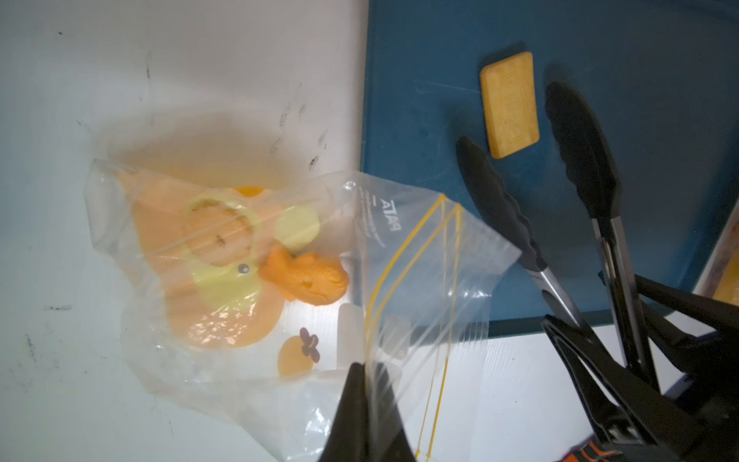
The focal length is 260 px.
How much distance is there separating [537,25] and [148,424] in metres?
0.39

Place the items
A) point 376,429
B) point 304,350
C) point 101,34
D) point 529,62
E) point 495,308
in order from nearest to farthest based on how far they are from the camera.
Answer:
point 376,429 < point 101,34 < point 529,62 < point 304,350 < point 495,308

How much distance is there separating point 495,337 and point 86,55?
1.129 ft

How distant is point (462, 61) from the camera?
16.6 centimetres

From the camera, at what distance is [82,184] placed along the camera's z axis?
0.14 m

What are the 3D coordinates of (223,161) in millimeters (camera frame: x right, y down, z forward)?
(-88, -39, 156)

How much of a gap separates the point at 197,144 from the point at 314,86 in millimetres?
76

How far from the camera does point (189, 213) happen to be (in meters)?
0.14

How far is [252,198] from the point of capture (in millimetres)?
147

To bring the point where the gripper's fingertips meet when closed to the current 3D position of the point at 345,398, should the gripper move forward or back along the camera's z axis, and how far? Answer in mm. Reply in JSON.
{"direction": "back", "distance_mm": 20}

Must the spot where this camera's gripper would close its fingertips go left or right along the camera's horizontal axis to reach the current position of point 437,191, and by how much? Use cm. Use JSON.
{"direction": "right", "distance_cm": 5.0}

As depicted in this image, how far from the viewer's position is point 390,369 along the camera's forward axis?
0.23 meters

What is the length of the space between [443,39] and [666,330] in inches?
8.96

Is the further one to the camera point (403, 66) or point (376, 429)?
point (403, 66)

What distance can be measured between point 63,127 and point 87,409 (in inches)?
7.20

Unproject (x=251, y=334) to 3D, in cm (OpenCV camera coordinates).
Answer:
(-7.8, 6.5, 17.1)

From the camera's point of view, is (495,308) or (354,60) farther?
(495,308)

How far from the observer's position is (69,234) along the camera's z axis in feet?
0.49

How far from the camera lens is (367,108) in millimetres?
162

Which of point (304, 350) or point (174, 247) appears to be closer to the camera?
point (174, 247)

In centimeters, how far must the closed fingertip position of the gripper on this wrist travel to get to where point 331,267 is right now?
7.8

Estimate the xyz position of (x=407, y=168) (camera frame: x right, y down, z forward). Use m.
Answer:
(0.027, -0.040, 0.179)

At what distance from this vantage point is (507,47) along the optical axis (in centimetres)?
17.0

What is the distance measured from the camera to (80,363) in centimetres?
17.4

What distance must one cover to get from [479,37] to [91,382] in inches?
13.38

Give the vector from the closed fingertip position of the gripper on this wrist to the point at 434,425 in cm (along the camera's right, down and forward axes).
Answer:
(7.0, 14.4, 17.8)

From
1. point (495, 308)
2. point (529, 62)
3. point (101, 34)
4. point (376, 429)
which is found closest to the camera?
point (376, 429)
